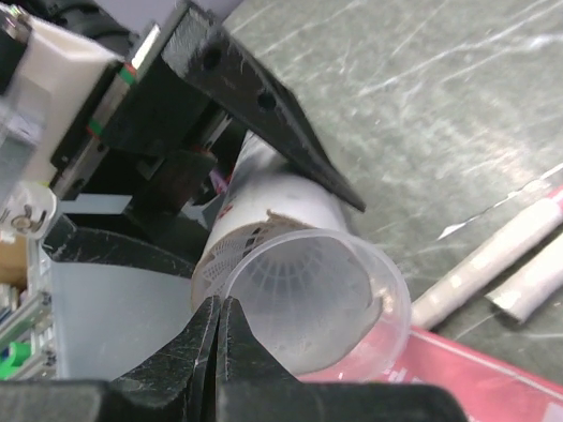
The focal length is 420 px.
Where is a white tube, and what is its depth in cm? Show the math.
Pixel: (543, 216)
Edge pixels: (474, 250), (495, 276)
Apparent span = √((495 - 474)² + (276 - 250)²) = 33 px
Real span ≈ 2.5 cm
Depth = focal length · real span / apparent span = 420 · 2.5 / 33 = 31.8 cm
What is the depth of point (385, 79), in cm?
45.7
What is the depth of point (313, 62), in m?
0.530
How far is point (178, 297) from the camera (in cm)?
56.9
